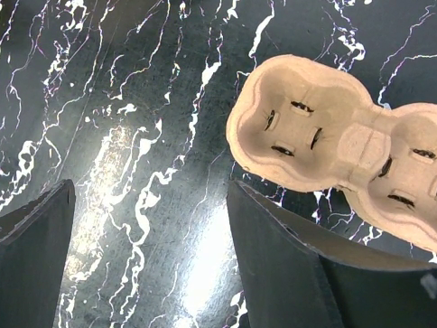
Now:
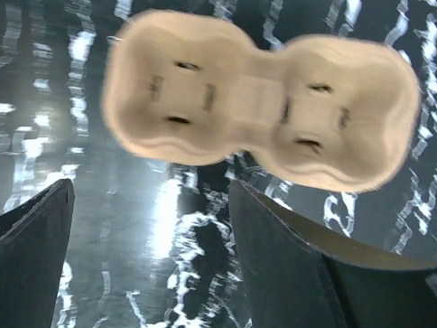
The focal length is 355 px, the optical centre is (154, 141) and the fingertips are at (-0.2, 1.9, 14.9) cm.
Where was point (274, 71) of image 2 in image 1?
[386, 126]
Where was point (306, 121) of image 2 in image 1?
[403, 180]
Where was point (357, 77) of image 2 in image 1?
out of view
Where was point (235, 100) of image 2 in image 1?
[344, 141]
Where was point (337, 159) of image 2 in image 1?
[431, 221]
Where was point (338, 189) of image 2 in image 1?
[429, 247]
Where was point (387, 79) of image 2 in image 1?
out of view
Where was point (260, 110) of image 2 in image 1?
[366, 156]
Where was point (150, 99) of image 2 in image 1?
[264, 127]
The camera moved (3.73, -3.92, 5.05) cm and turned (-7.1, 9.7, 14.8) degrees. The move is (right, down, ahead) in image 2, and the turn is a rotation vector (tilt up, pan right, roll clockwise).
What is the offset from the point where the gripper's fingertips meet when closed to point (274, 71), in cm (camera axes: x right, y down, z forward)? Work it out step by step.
Same point in image 1: (386, 126)
Lens distortion: small
With the camera's turn undone = (386, 126) rotated by (7.1, -9.7, -14.8) degrees = (297, 37)
Shift in y = 37 - 71 = -34 px
Pixels from centre = 37 - 141 = -104 px
Depth = (focal length * move down - pixels from centre * move ahead) / shift = (355 * (-3.92) - (-104) * 5.05) / (-34) = (-1391.6 - (-525.2)) / (-34) = -866.4 / (-34) = 25.5 cm
Right of the camera = (x - centre x) * depth / focal length = (274 - 154) * 25.5 / 355 = 8.6 cm
Down from the camera = (y - centre y) * depth / focal length = (71 - 141) * 25.5 / 355 = -5.0 cm
Offset = (right, down, depth) - fingertips = (8.6, -5.0, 25.5) - (-0.2, 1.9, 14.9) = (8.8, -6.9, 10.6) cm
Is that point where the fingertips would close? no
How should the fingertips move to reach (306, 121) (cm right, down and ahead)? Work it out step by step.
Same point in image 1: (403, 180)
Lens distortion: small
With the camera's turn undone = (403, 180) rotated by (7.1, -9.7, -14.8) degrees = (320, 83)
Shift in y = 83 - 121 = -38 px
Pixels from centre = 83 - 141 = -58 px
Depth = (focal length * move down - pixels from centre * move ahead) / shift = (355 * (-3.92) - (-58) * 5.05) / (-38) = (-1391.6 - (-292.9)) / (-38) = -1098.7 / (-38) = 28.9 cm
Right of the camera = (x - centre x) * depth / focal length = (306 - 154) * 28.9 / 355 = 12.4 cm
Down from the camera = (y - centre y) * depth / focal length = (121 - 141) * 28.9 / 355 = -1.6 cm
Offset = (right, down, depth) - fingertips = (12.4, -1.6, 28.9) - (-0.2, 1.9, 14.9) = (12.6, -3.5, 14.0) cm
Is that point where the fingertips would close? no
